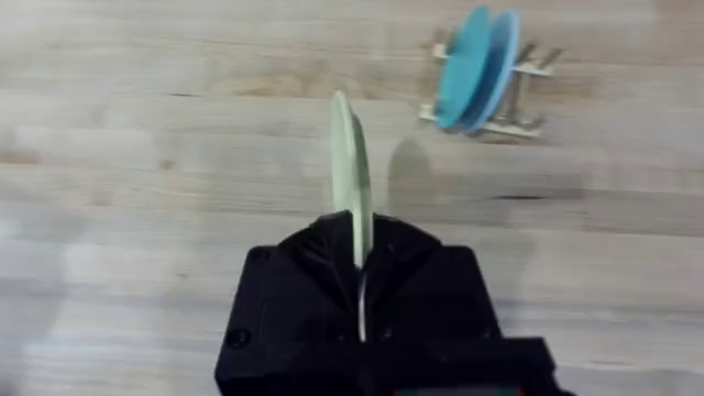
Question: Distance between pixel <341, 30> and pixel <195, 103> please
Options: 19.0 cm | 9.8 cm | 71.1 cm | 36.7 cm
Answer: 19.0 cm

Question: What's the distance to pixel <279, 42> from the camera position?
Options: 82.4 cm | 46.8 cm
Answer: 46.8 cm

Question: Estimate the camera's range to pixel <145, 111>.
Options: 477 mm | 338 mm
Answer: 477 mm

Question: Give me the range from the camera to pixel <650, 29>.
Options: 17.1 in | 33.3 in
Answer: 17.1 in

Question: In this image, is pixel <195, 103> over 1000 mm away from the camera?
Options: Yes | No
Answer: No

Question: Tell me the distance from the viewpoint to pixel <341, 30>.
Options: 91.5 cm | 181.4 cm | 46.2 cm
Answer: 46.2 cm

